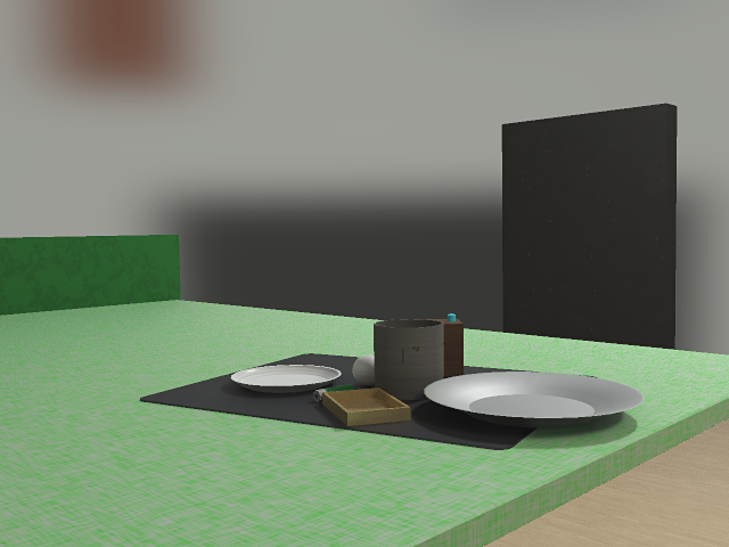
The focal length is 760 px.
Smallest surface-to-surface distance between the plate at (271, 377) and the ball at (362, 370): 1.7 cm
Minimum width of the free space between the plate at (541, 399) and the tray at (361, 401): 2.2 cm
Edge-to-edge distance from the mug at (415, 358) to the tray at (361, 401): 1.0 cm
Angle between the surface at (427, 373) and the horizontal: 89 deg
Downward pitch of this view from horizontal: 3 deg
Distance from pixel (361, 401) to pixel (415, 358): 8.1 cm
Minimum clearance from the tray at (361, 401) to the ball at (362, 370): 6.2 cm
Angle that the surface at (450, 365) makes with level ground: 90 deg
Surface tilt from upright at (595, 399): 71 deg
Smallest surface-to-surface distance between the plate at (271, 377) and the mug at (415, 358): 5.4 cm
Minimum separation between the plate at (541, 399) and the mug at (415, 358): 0.6 cm
